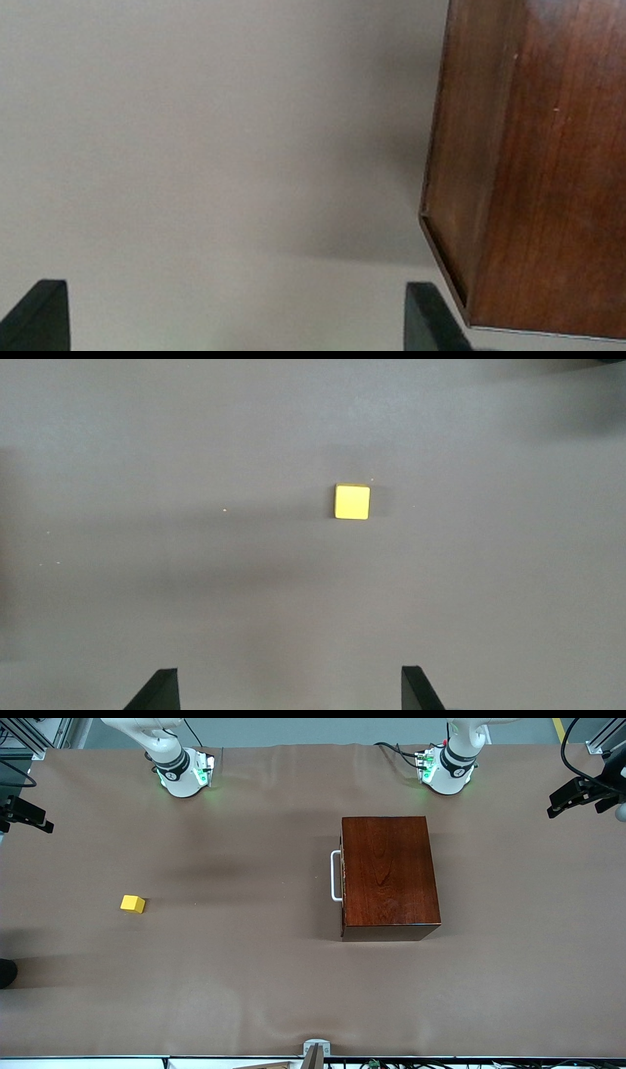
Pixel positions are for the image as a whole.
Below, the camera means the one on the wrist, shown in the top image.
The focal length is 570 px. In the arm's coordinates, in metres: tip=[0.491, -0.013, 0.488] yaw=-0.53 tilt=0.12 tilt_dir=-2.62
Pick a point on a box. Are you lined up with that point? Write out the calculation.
Box: pixel (608, 121)
Going straight down, the gripper lands at: (287, 68)
Error right in the picture ~ 0.250 m
Error up in the picture ~ -0.015 m
Picture right, in the arm's axes = (cos(yaw), sin(yaw)) = (cos(-0.53), sin(-0.53)) = (0.863, -0.506)
Picture up, in the arm's axes = (-sin(yaw), cos(yaw)) = (0.506, 0.863)
Move = error right * picture right + error up * picture up = 0.250 * (0.863, -0.506) + (-0.015) * (0.506, 0.863) = (0.208, -0.139) m
New position = tip + move = (0.491, -0.013) + (0.208, -0.139) = (0.699, -0.152) m
Distance to move = sqrt(0.208**2 + (-0.139)**2) = 0.250 m
Lined up (within 0.02 m)? 0.250 >= 0.02, so no
